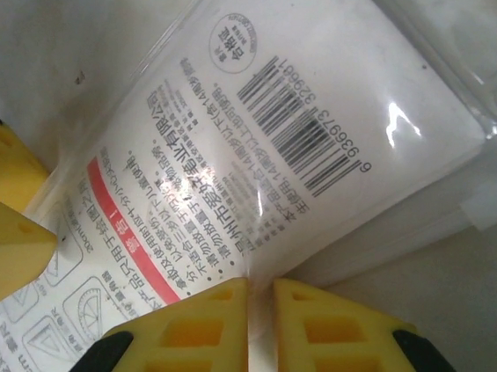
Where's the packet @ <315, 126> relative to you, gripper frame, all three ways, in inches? 0.5 in right, 1.8 in up, 0.4 in forward
